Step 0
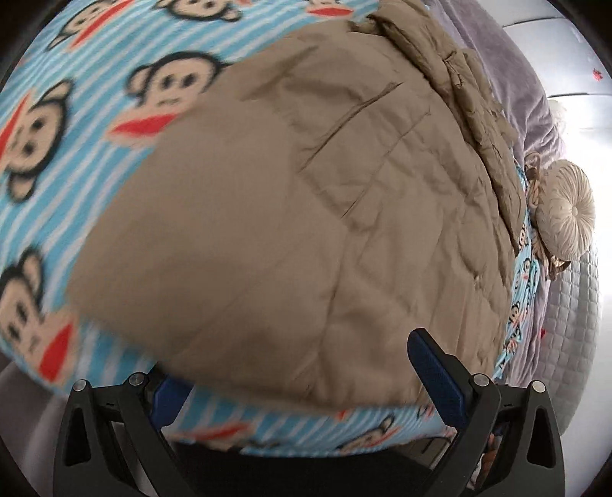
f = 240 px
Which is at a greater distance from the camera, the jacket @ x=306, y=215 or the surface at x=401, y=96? The surface at x=401, y=96.
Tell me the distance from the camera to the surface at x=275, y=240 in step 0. About 9.6 centimetres.
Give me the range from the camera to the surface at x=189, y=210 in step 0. About 7.7 centimetres.
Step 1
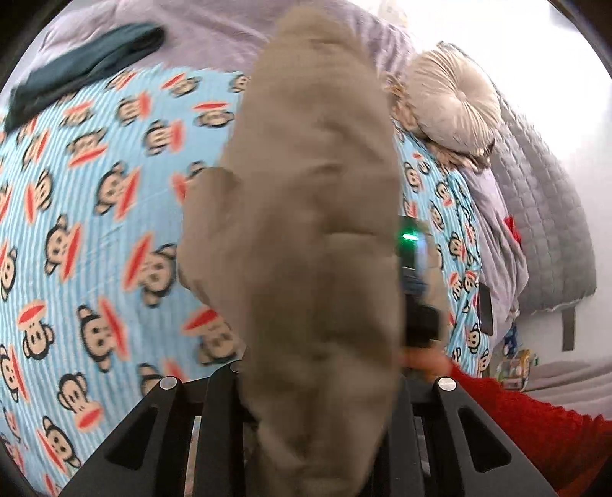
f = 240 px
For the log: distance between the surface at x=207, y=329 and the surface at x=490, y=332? About 73.0 centimetres.
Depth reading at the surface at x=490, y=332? About 52.5 centimetres.
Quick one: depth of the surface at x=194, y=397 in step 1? About 6.6 centimetres.
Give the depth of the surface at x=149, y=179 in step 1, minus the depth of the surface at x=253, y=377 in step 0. 18.2 centimetres.
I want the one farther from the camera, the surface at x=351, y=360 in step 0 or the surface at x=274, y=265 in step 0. The surface at x=351, y=360 in step 0.
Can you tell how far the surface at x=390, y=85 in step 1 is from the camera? About 61.6 centimetres.
